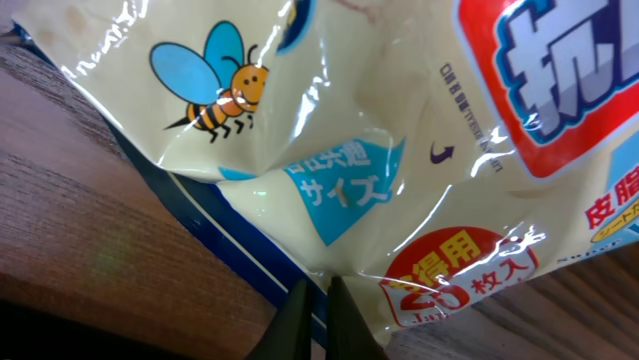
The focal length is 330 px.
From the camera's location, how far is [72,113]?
0.083m

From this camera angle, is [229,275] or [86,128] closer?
[86,128]

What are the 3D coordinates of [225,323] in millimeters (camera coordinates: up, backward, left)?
(-62, -140, 41)

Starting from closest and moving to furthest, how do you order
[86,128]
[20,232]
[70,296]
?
[86,128]
[20,232]
[70,296]

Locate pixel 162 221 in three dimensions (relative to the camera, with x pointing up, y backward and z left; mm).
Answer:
(-13, -105, 52)

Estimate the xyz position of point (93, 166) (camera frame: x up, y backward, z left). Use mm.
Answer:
(4, -93, 65)

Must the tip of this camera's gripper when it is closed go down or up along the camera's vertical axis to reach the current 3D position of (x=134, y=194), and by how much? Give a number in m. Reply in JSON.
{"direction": "up", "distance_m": 0.030}

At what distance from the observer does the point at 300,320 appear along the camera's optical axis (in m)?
0.069

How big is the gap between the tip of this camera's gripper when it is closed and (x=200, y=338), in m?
0.085

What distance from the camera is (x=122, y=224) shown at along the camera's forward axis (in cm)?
10.6

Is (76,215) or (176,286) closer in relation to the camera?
(76,215)

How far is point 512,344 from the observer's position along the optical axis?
149 mm

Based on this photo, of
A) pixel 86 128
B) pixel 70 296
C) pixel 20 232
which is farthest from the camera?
pixel 70 296

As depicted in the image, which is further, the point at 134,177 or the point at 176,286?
the point at 176,286

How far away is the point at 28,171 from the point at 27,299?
0.236 feet

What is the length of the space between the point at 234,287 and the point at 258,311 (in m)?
0.018

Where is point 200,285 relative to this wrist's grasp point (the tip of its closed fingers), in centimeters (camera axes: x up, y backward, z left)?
(-0.7, -2.9, 4.5)

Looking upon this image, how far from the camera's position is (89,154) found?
90 millimetres

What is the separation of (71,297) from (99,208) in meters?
0.057

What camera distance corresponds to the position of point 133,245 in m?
0.112

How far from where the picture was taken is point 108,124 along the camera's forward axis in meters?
0.083

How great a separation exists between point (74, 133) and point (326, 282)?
0.266 ft

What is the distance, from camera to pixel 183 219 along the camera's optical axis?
10.4 centimetres

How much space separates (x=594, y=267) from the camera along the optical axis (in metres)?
0.116

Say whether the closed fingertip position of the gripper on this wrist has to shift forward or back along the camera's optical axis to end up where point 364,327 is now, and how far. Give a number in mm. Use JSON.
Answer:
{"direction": "back", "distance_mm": 30}

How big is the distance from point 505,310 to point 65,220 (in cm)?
16.8

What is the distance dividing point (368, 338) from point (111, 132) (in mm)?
81
